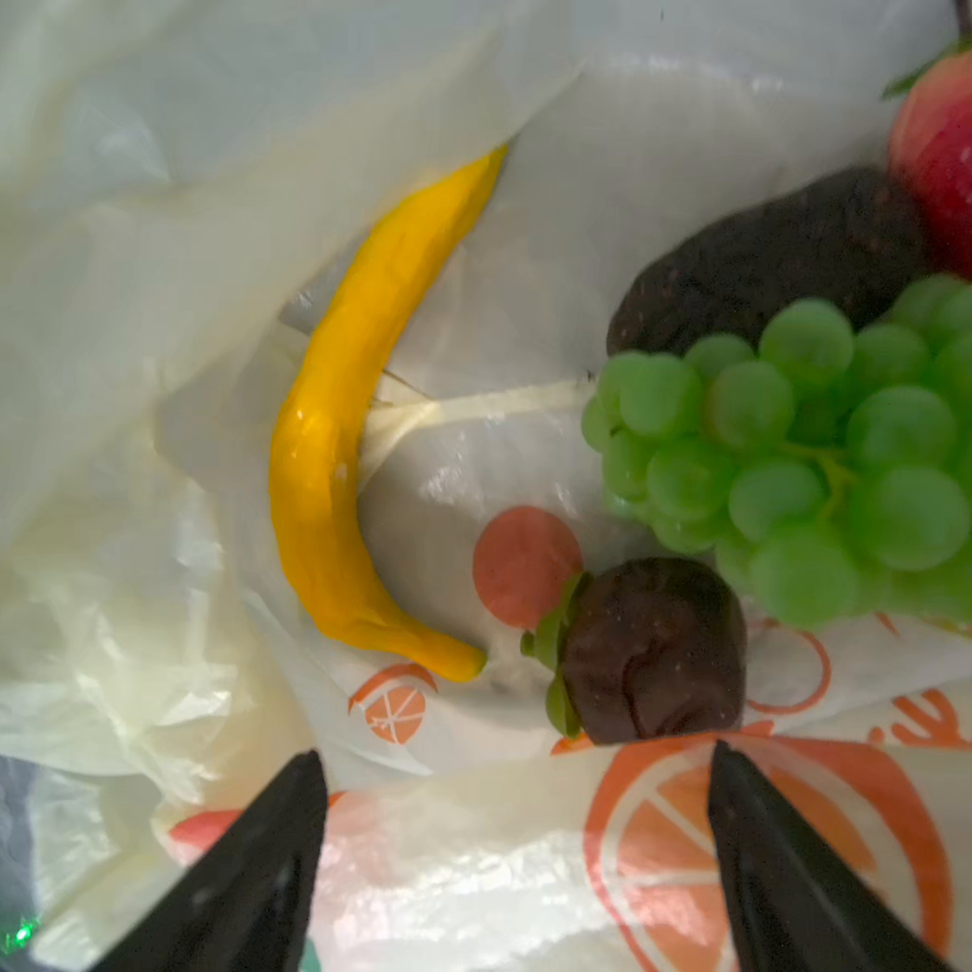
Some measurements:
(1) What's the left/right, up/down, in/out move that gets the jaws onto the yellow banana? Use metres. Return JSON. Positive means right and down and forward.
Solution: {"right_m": -0.069, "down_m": -0.001, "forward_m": 0.113}
